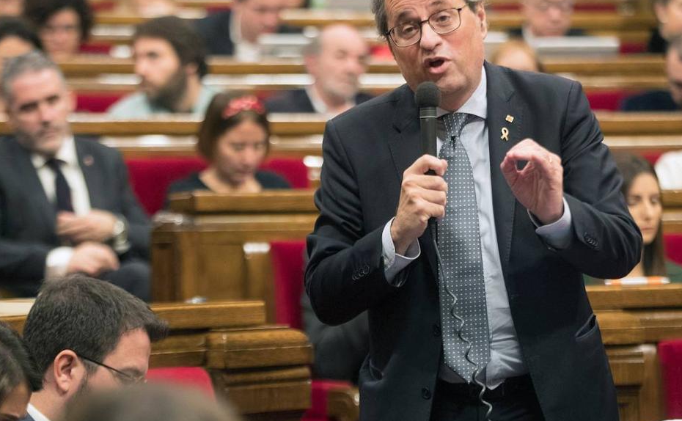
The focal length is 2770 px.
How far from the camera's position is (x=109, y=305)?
4182 mm

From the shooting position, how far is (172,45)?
33.6 ft

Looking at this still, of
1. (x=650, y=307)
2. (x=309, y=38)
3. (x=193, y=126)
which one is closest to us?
(x=650, y=307)

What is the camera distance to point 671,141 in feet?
32.1

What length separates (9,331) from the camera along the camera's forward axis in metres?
4.10

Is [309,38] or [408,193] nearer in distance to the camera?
[408,193]

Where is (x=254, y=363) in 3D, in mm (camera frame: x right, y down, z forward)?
(-158, 280, 5078)

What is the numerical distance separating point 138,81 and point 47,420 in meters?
7.20

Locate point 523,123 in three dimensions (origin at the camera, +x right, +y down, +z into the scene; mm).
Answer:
(292, -139, 4451)

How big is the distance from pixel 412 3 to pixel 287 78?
7.29 meters

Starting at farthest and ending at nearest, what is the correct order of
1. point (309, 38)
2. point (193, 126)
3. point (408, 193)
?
1. point (309, 38)
2. point (193, 126)
3. point (408, 193)

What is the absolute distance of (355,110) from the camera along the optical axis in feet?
15.0

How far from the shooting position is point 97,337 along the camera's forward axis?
4119mm

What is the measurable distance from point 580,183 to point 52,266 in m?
3.40

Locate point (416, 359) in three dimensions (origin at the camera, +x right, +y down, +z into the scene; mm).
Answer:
(115, 227, 4236)

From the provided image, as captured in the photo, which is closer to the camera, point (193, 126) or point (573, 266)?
point (573, 266)

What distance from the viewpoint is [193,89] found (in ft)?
33.6

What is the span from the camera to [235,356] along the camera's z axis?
16.6 ft

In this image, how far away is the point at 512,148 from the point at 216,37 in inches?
360

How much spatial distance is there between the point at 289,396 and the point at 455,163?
0.90 metres

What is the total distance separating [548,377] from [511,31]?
9.34 m

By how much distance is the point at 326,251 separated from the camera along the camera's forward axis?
4.36 metres

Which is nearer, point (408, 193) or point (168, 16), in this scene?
point (408, 193)
